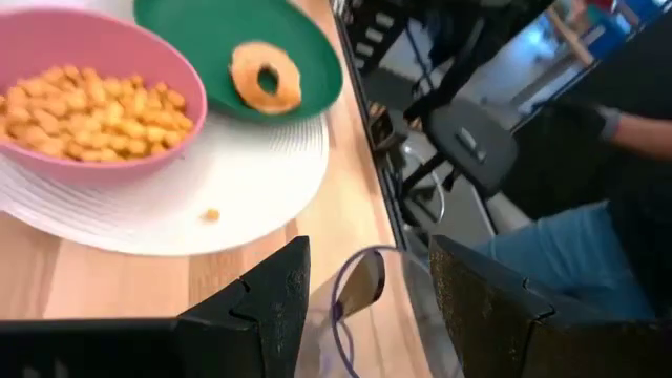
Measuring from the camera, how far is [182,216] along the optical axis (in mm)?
303

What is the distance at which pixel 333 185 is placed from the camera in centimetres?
41.8

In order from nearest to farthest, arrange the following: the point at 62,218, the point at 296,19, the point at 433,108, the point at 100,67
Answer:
the point at 62,218 < the point at 100,67 < the point at 296,19 < the point at 433,108

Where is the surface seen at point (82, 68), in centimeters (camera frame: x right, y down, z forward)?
(-22.2, -10.7, 29.1)

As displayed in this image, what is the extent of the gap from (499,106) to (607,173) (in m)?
1.669

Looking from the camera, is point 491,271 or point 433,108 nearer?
point 491,271

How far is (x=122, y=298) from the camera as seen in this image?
0.824ft

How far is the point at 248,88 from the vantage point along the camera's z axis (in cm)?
39.4

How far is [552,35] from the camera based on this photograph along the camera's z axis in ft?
9.898

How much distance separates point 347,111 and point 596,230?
0.680 m

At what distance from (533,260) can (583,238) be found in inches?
5.29

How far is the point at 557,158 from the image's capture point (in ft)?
6.161

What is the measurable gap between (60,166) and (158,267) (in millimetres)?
104

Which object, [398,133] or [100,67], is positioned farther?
[398,133]

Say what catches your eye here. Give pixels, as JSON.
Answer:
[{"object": "seated person", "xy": [620, 179]}]

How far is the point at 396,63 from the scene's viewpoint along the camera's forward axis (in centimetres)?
256.9

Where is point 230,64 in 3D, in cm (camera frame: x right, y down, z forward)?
(-13.1, -15.4, 40.8)

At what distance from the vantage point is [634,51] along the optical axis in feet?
4.982
